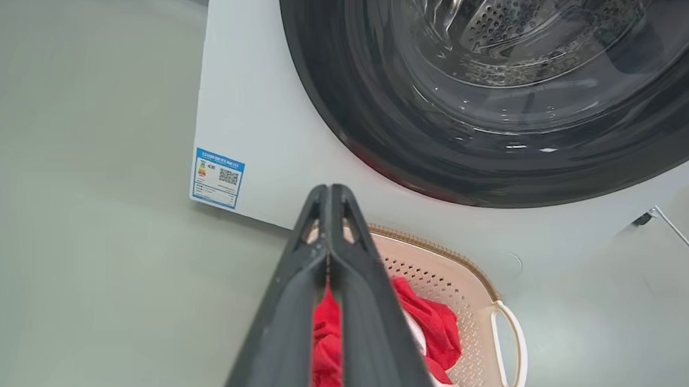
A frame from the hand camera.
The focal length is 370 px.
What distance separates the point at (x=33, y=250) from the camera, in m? 0.454 m
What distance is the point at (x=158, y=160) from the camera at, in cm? 62.4 cm
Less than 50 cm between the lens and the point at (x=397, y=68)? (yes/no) Yes
